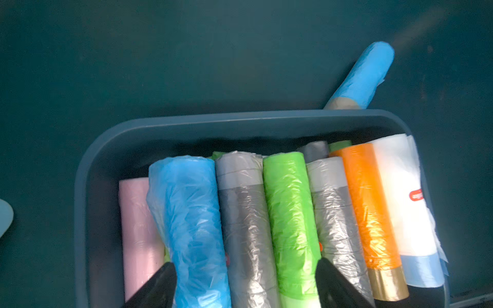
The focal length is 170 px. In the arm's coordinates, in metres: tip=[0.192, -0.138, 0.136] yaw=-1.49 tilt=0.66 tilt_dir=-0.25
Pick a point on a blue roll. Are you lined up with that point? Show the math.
Blue roll: pixel (189, 218)
Where the gripper would land if lowered vertically: (228, 239)
Offset right in the picture ≈ -0.032 m
Offset up in the picture ≈ 0.018 m
Picture right, in the arm's axes = (cos(yaw), sin(yaw)) = (cos(-1.49), sin(-1.49)) = (0.081, -0.997)
Picture up, in the arm's axes = (-sin(yaw), cos(yaw)) = (0.997, 0.081)
Move = offset right × picture right + offset up × picture up = -0.032 × (0.081, -0.997) + 0.018 × (0.997, 0.081) = (0.015, 0.033) m
New position = tip + move = (0.192, -0.138) + (0.015, 0.033) = (0.207, -0.105) m
Distance to move = √(0.015² + 0.033²) = 0.036 m
Lined up (within 0.02 m)? 0.036 ≥ 0.02, so no
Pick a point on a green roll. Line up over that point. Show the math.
Green roll: pixel (288, 213)
Where the gripper would land if lowered vertically: (228, 239)
Offset right in the picture ≈ 0.051 m
Offset up in the picture ≈ 0.019 m
Picture right, in the arm's axes = (cos(yaw), sin(yaw)) = (cos(-1.49), sin(-1.49)) = (0.081, -0.997)
Picture up, in the arm's axes = (-sin(yaw), cos(yaw)) = (0.997, 0.081)
Move = offset right × picture right + offset up × picture up = 0.051 × (0.081, -0.997) + 0.019 × (0.997, 0.081) = (0.023, -0.049) m
New position = tip + move = (0.192, -0.138) + (0.023, -0.049) = (0.215, -0.187) m
Distance to move = √(0.023² + (-0.049)²) = 0.054 m
Lined up before the move (within 0.02 m)? 0.054 ≥ 0.02, so no
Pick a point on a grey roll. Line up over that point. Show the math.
Grey roll: pixel (242, 213)
Where the gripper would land if lowered vertically: (228, 239)
Offset right in the picture ≈ 0.011 m
Offset up in the picture ≈ 0.019 m
Picture right, in the arm's axes = (cos(yaw), sin(yaw)) = (cos(-1.49), sin(-1.49)) = (0.081, -0.997)
Picture up, in the arm's axes = (-sin(yaw), cos(yaw)) = (0.997, 0.081)
Move = offset right × picture right + offset up × picture up = 0.011 × (0.081, -0.997) + 0.019 × (0.997, 0.081) = (0.020, -0.009) m
New position = tip + move = (0.192, -0.138) + (0.020, -0.009) = (0.212, -0.147) m
Distance to move = √(0.020² + (-0.009)²) = 0.022 m
Lined up before the move (within 0.02 m)? 0.022 ≥ 0.02, so no
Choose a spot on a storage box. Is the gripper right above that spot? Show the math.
Storage box: pixel (240, 117)
Where the gripper would land if lowered vertically: (228, 239)
Offset right in the picture ≈ 0.010 m
Offset up in the picture ≈ 0.100 m
Picture right, in the arm's axes = (cos(yaw), sin(yaw)) = (cos(-1.49), sin(-1.49)) = (0.081, -0.997)
Picture up, in the arm's axes = (-sin(yaw), cos(yaw)) = (0.997, 0.081)
Move = offset right × picture right + offset up × picture up = 0.010 × (0.081, -0.997) + 0.100 × (0.997, 0.081) = (0.101, -0.002) m
New position = tip + move = (0.192, -0.138) + (0.101, -0.002) = (0.293, -0.140) m
Distance to move = √(0.101² + (-0.002)²) = 0.101 m
Lined up (within 0.02 m)? 0.101 ≥ 0.02, so no
